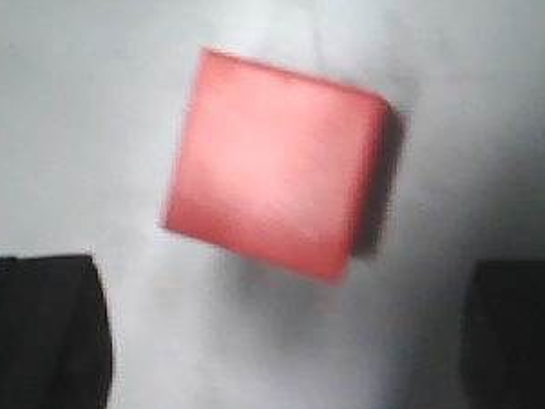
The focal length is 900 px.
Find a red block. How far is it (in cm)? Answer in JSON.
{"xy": [279, 145], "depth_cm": 16.0}
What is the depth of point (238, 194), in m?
0.161
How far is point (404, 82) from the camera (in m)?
0.193
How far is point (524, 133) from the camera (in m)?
0.187
